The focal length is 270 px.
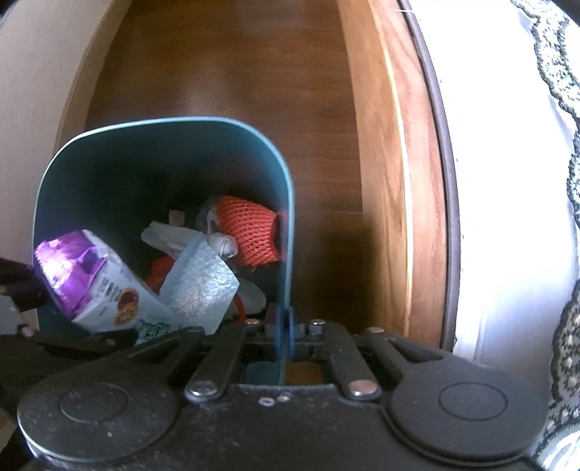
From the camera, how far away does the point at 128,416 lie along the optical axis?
4.1cm

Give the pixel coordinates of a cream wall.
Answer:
(33, 65)

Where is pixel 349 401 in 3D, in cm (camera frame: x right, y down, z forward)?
(1.3, 3.4, 5.0)

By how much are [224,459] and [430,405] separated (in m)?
0.043

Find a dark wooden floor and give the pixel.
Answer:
(218,73)

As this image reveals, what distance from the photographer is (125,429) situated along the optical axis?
0.037 meters

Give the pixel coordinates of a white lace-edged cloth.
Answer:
(508, 145)

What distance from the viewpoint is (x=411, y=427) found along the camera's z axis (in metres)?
0.040

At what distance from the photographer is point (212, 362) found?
6.4 centimetres

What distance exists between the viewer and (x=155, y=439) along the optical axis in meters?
0.037

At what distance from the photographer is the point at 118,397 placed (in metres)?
0.046

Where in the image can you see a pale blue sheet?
(199,286)

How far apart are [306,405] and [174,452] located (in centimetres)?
2.9

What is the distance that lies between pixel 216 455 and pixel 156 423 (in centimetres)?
1.5

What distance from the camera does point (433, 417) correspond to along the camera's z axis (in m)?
0.042

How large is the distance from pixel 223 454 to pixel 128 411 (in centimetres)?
2.4

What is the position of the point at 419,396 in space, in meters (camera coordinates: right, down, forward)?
(0.029, 0.034, 0.048)

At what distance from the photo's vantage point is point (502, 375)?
0.158 feet
